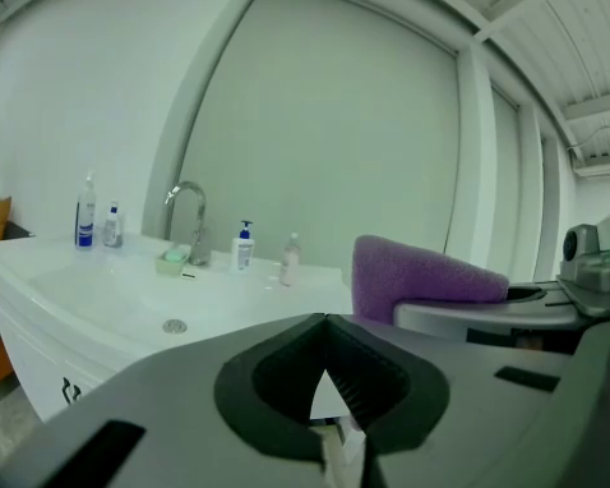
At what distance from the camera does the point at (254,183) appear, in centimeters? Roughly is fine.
82
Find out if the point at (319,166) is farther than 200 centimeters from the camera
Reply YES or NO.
NO
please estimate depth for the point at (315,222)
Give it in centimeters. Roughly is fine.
90
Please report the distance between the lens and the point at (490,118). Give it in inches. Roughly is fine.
31
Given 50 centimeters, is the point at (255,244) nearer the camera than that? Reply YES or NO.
NO
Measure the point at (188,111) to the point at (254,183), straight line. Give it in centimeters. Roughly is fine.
45
